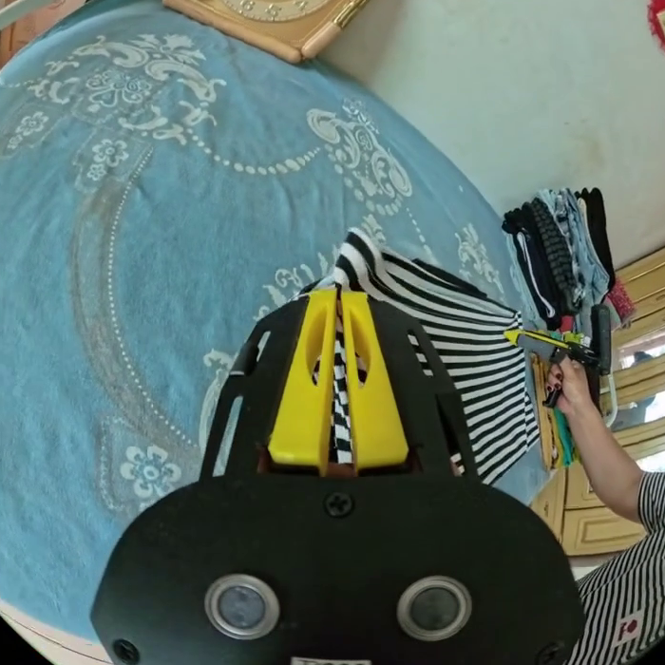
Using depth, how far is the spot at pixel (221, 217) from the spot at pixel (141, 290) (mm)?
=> roughly 105mm
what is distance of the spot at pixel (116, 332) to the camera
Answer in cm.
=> roughly 15.7cm
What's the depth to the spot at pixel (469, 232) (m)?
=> roughly 0.622m
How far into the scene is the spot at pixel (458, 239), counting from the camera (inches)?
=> roughly 22.1in
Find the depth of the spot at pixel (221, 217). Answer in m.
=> roughly 0.230m
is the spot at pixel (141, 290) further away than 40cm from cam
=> no
